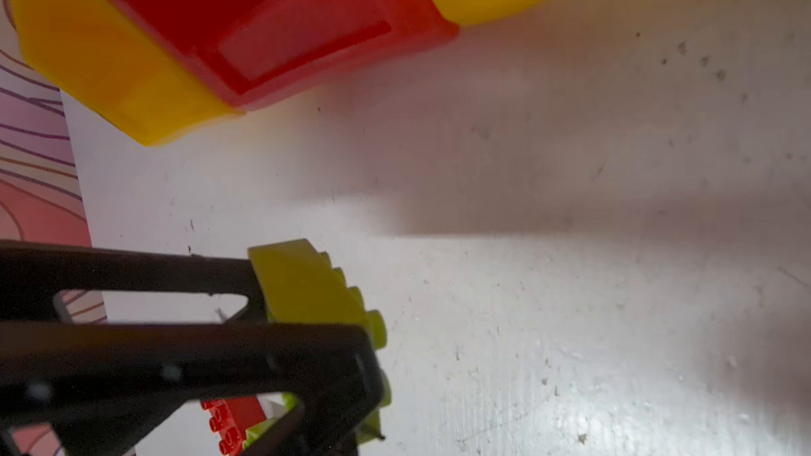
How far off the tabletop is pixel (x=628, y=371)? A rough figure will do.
0 mm

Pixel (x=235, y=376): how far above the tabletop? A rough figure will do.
98 mm

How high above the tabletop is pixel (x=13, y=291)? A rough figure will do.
114 mm

